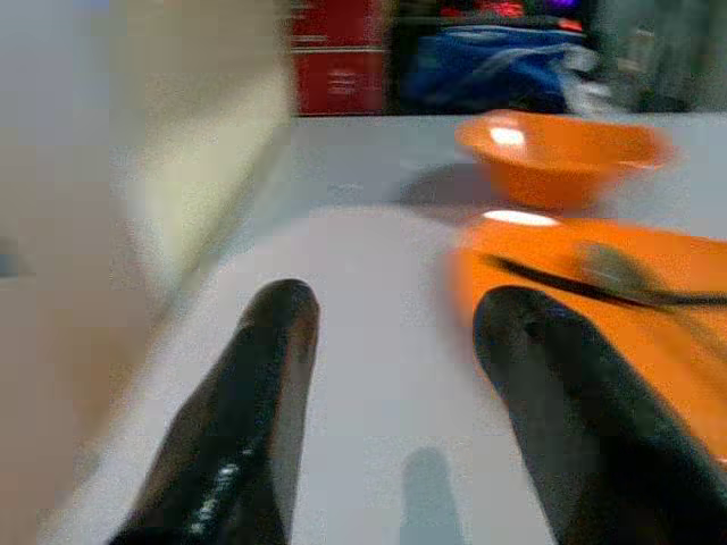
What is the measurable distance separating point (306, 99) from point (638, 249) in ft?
2.115

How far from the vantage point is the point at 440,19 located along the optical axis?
0.949 m

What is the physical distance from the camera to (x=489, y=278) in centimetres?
29.2

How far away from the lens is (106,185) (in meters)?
0.246

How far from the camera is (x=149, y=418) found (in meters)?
0.202

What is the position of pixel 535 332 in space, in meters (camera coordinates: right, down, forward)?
(0.029, 0.011, 0.077)

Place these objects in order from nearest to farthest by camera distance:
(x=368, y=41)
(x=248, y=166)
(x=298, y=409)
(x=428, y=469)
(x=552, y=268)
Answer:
(x=298, y=409) < (x=428, y=469) < (x=552, y=268) < (x=248, y=166) < (x=368, y=41)

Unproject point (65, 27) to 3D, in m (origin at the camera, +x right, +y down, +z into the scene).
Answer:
(-0.136, -0.109, 0.208)

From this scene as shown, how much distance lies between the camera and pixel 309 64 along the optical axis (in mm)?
798

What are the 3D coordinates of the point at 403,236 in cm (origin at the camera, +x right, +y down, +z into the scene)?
(3.1, -2.4, 36.2)

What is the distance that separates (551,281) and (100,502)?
0.862ft

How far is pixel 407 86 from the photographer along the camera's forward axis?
890 mm

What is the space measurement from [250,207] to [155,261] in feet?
0.463

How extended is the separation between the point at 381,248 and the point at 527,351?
27.0cm

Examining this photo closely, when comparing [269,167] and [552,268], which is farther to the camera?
[269,167]

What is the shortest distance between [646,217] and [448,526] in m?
0.337

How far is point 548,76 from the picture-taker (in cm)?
80.2

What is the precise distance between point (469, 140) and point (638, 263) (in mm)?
183

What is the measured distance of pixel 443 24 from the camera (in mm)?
917

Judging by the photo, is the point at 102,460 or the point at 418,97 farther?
the point at 418,97

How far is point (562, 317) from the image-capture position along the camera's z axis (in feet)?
0.257

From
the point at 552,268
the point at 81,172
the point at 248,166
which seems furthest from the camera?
the point at 248,166

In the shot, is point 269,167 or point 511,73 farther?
point 511,73
